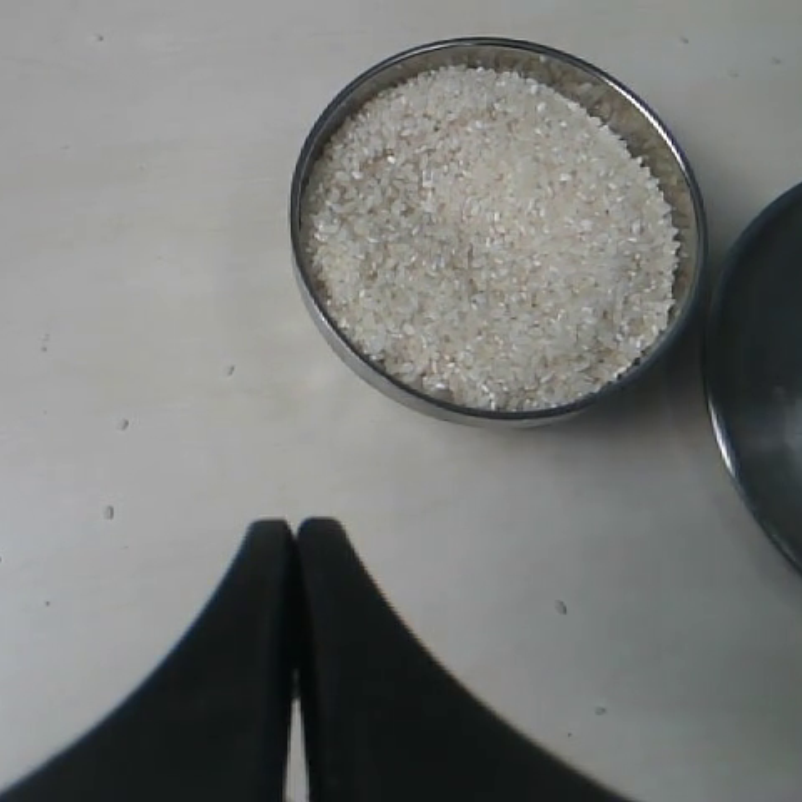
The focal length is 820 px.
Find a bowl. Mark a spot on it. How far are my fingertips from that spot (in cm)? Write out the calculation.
Where the fingertips would meet: at (296, 583), depth ≈ 12.0 cm
Bowl: at (572, 76), depth ≈ 29.5 cm
Ahead = object depth − fingertip depth = 29.5 − 12.0 = 17.5 cm
Right of the fingertips ≈ 10.0 cm
Down from the fingertips ≈ -13.4 cm
Distance = √(ahead² + right² + down²) = √(17.5² + 10.0² + (-13.4)²) = 24.2 cm
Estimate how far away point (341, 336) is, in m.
0.259
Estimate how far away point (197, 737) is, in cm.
6.6
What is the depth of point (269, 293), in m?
0.336
